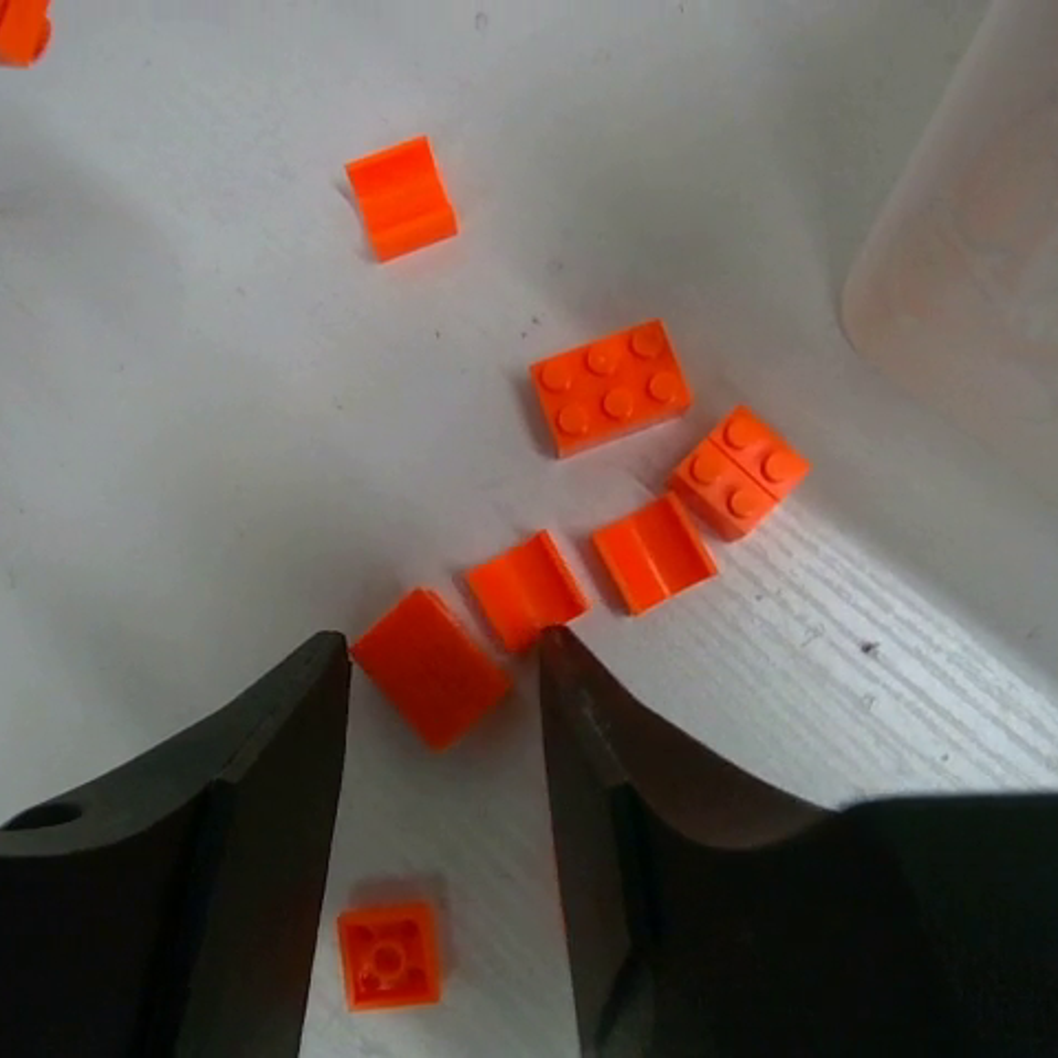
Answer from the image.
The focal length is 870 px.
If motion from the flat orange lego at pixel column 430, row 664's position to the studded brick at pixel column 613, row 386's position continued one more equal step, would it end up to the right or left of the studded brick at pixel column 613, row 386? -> Right
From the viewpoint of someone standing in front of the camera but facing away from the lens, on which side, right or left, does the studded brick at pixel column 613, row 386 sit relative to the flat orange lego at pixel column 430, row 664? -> Right
